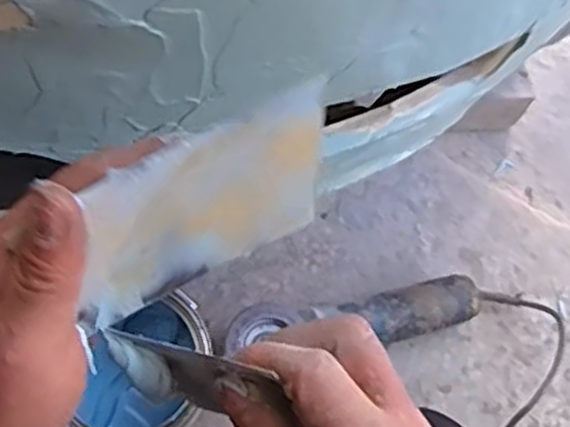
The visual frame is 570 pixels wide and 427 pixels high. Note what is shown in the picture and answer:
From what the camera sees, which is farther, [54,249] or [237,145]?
[237,145]

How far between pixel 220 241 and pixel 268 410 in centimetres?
7.7

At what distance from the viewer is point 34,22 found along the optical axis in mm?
350

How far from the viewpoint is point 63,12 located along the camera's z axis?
34.6 cm

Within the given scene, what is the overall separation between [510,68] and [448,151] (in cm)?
40.3

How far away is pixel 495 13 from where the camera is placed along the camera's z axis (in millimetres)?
480

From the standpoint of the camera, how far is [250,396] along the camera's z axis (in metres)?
0.343

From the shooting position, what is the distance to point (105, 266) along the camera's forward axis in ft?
1.015

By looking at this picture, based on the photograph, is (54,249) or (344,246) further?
(344,246)

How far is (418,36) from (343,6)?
71 millimetres

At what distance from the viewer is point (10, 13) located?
34.1 centimetres

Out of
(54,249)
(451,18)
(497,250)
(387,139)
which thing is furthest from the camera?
(497,250)

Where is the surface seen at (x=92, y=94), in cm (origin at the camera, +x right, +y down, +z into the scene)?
(-10.3, -6.4, 41.0)

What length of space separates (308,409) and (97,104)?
20.2 cm

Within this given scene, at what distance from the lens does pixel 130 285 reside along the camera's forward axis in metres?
0.323

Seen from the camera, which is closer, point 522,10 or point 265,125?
point 265,125

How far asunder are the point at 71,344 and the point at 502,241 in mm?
744

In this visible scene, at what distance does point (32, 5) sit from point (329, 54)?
167 millimetres

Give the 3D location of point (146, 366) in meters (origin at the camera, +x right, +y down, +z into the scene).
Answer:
(-0.062, 0.068, 0.346)

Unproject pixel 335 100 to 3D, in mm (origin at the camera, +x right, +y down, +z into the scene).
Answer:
(30, -69, 484)

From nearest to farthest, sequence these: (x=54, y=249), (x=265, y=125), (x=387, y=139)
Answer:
1. (x=54, y=249)
2. (x=265, y=125)
3. (x=387, y=139)

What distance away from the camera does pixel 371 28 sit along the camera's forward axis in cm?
42.8

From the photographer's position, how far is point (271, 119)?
0.300 metres
